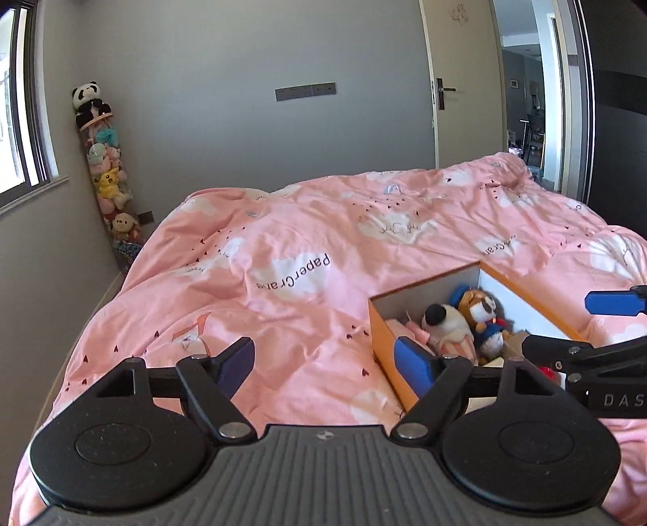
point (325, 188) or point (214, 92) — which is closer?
point (325, 188)

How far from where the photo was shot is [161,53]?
4.881 feet

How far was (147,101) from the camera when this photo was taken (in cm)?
162.5

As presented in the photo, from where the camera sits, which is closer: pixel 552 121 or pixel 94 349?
pixel 94 349

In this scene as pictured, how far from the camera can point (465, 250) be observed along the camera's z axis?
695 mm

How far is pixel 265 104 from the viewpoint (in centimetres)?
183.8

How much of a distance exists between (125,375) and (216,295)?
1.835 feet

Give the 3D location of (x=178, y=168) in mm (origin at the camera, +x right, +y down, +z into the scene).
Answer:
(-1056, -725, 1903)

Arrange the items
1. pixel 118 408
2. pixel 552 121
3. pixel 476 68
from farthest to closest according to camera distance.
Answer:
pixel 552 121 → pixel 476 68 → pixel 118 408

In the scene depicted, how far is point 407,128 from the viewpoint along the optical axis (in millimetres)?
2063

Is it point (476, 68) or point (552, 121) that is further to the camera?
point (552, 121)

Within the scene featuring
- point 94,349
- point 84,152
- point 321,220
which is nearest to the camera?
point 94,349

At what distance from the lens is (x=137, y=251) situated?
6.184ft

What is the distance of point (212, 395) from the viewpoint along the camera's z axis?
0.243 ft

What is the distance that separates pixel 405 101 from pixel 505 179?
4.147ft

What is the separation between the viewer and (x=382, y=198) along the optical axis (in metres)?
1.002

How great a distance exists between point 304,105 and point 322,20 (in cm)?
69.7

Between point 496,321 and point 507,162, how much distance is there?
3.617ft

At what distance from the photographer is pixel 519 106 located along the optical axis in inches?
139.61

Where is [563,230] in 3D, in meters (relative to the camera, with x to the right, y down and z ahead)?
(0.654, -0.108, 0.634)

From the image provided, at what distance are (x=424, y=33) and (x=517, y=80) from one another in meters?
3.795

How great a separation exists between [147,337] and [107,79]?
221.6 cm

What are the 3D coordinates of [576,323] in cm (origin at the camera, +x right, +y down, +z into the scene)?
(38.2, 8.3, 33.8)
